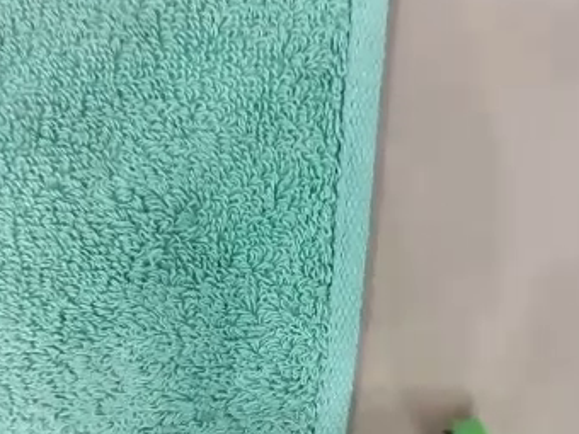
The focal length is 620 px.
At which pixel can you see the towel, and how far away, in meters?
(77, 157), 0.123 meters

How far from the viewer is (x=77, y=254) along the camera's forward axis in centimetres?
12.7

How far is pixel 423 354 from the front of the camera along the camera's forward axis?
5.43 inches

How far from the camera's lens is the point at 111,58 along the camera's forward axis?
0.392ft

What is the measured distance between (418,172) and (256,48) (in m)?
0.042

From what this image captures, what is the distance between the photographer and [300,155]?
126 mm

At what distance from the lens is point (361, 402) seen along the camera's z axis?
0.458 ft

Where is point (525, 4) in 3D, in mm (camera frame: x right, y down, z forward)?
(50, -47, 122)

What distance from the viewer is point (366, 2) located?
12.1 centimetres

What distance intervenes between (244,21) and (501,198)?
0.067m

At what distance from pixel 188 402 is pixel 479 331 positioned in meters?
0.070

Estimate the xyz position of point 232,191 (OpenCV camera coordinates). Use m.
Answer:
(-0.012, -0.005, 0.127)

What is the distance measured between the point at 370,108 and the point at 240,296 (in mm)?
48

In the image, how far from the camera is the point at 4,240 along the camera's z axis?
0.125 metres

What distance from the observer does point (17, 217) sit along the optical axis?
0.125 meters
